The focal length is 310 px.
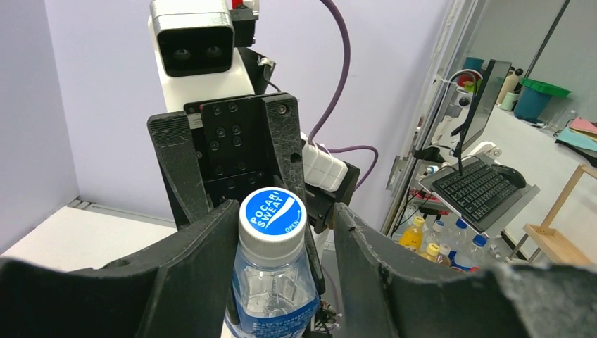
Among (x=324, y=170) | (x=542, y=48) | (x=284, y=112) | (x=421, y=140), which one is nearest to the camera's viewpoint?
(x=284, y=112)

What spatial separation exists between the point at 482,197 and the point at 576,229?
195.6 centimetres

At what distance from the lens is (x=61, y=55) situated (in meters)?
0.826

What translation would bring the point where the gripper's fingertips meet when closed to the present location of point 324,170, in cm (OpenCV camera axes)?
(4.8, -2.0, 33.4)

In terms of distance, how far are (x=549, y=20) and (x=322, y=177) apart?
364.9cm

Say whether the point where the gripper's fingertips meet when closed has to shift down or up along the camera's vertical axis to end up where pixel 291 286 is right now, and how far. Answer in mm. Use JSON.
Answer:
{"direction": "down", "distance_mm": 37}

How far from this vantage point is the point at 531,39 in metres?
3.004

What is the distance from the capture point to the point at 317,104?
0.872m

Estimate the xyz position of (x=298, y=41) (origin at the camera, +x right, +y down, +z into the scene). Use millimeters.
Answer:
(4, -345, 796)

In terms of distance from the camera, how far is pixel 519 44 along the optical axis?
3.106 m

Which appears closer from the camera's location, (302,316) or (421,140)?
(302,316)

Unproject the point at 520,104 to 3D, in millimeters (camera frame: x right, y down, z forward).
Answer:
(2074, -632, 2790)

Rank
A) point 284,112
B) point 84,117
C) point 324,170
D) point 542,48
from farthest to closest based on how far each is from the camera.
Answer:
point 542,48 > point 84,117 > point 324,170 > point 284,112

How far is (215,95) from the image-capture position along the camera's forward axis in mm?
203

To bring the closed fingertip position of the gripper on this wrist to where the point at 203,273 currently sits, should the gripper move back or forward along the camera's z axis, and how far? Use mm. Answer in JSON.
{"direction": "back", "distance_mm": 57}

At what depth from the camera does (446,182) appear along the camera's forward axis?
72.7 centimetres

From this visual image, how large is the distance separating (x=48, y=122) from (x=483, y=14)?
45.39 inches

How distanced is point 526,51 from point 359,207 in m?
3.235

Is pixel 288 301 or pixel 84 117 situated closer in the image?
pixel 288 301

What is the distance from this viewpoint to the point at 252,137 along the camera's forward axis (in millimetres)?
207

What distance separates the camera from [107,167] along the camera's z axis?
983mm

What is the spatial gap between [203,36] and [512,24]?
4.061 m

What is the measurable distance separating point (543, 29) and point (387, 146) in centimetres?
316.1

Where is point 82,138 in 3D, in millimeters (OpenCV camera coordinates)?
(-669, -107, 939)

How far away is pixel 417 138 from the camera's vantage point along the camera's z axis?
0.832 m

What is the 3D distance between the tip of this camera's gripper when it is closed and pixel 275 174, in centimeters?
5.2
